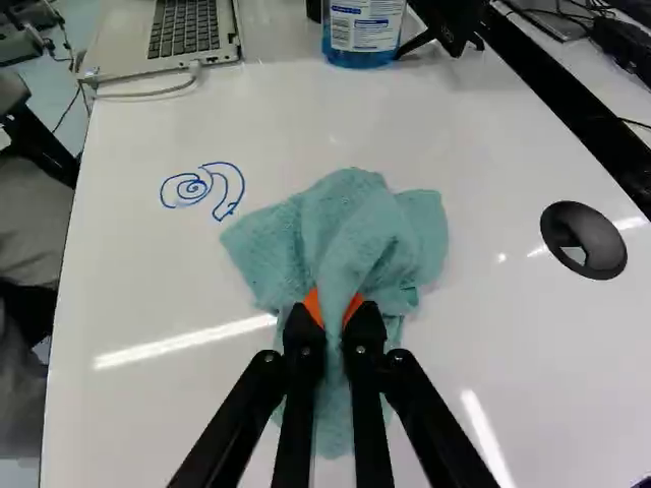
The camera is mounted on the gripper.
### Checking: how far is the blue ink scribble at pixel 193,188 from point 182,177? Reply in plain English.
Measured in 3D, the distance from the blue ink scribble at pixel 193,188 to point 182,177 is 2.1 cm.

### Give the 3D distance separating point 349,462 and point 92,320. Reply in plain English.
The 3D distance between point 349,462 and point 92,320 comes to 22.9 cm.

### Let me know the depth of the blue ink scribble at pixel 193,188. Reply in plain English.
Looking through the camera, the blue ink scribble at pixel 193,188 is about 25.6 cm away.

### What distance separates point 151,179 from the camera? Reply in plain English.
Along the camera's viewing axis, point 151,179 is 25.7 cm out.

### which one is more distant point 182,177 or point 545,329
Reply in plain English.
Ranking point 182,177 and point 545,329 by depth, the farther comes out as point 182,177.

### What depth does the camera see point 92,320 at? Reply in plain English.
Measured from the camera, point 92,320 is 19.5 cm away.

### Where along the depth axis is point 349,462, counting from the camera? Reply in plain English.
In camera coordinates, point 349,462 has a depth of 16.5 cm.

